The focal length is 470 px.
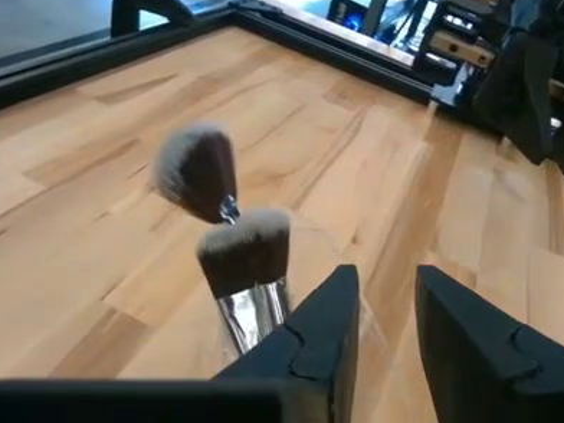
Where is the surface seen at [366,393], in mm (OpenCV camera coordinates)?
(50, 106, 269)

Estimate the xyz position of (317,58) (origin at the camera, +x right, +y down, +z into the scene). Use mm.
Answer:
(51, -214, 649)

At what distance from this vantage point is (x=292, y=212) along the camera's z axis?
38.4cm

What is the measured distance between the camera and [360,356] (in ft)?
0.947

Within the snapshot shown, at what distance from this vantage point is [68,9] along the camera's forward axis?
8.479 feet

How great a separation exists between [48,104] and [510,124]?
0.376 meters

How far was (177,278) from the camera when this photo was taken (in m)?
0.309

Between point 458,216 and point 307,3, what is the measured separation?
3135mm

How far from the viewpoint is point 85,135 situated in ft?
1.324

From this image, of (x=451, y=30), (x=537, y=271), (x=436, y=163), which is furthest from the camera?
(x=436, y=163)

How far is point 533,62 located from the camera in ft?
0.843

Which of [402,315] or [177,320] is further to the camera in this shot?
[402,315]

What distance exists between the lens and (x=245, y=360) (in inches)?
2.56

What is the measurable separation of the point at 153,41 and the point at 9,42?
6.586 feet

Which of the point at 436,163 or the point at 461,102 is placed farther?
the point at 461,102

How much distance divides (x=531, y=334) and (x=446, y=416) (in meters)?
0.025

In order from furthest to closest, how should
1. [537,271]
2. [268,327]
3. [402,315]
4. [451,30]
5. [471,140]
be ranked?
[471,140], [537,271], [402,315], [451,30], [268,327]

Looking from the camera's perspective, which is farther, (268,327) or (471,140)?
(471,140)

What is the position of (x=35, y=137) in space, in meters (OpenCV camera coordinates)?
(-0.189, -0.058, 0.390)

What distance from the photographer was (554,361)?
0.059m

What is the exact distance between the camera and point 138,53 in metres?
0.530

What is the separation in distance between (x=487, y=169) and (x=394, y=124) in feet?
0.396

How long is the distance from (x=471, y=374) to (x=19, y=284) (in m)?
0.279
